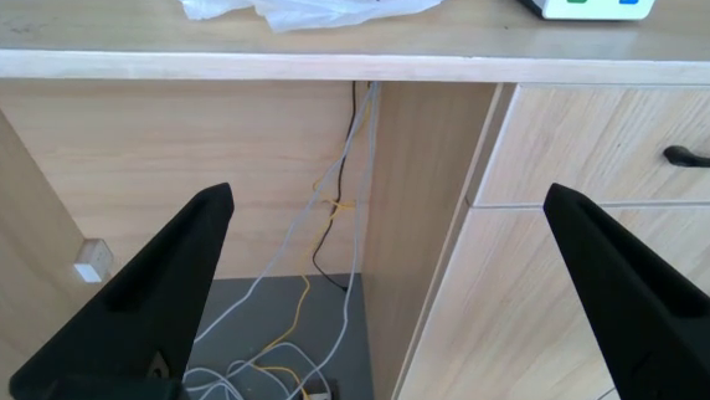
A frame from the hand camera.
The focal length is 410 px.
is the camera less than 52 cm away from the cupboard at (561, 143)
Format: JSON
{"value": true}
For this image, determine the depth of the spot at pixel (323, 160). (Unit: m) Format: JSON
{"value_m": 0.914}
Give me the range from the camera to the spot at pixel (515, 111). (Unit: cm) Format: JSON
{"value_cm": 32.3}
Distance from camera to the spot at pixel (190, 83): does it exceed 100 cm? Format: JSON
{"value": false}
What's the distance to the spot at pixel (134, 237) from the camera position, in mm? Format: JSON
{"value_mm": 1051}
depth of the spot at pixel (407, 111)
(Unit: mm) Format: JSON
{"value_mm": 588}
